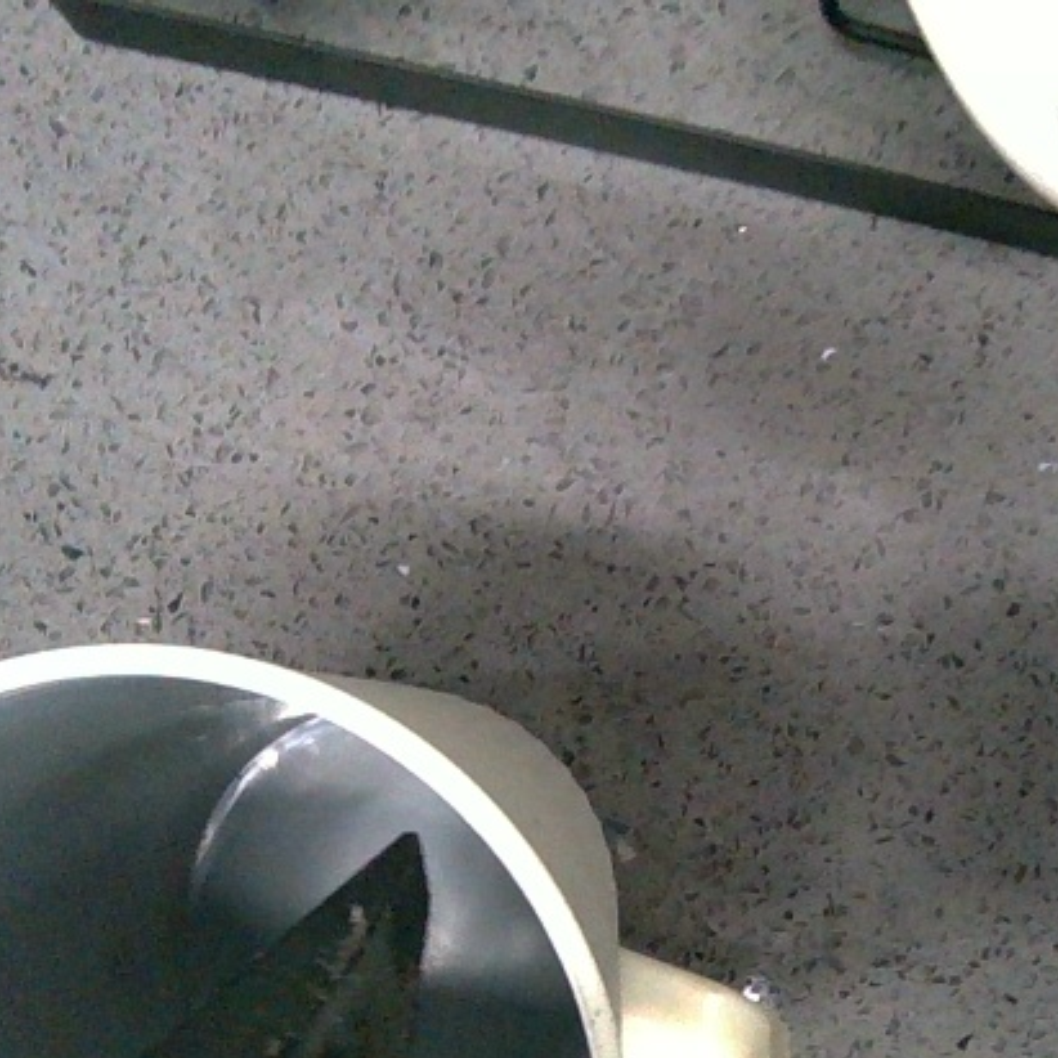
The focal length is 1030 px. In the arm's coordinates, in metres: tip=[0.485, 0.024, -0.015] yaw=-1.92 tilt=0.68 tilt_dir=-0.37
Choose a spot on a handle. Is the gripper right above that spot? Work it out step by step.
Handle: pixel (691, 1036)
Where the gripper would land: (710, 830)
Gap right in the picture ≈ -0.004 m
Gap up in the picture ≈ -0.027 m
Picture right, in the arm's axes = (cos(yaw), sin(yaw)) = (cos(-1.92), sin(-1.92)) = (-0.342, -0.940)
Picture up, in the arm's axes = (-sin(yaw), cos(yaw)) = (0.940, -0.342)
Move = gap right × picture right + gap up × picture up = -0.004 × (-0.342, -0.940) + (-0.027) × (0.940, -0.342) = (-0.024, 0.013) m
New position = tip + move = (0.485, 0.024) + (-0.024, 0.013) = (0.461, 0.037) m
Distance to move = √((-0.024)² + 0.013²) = 0.027 m
Lined up (within 0.02 m)? 0.027 ≥ 0.02, so no
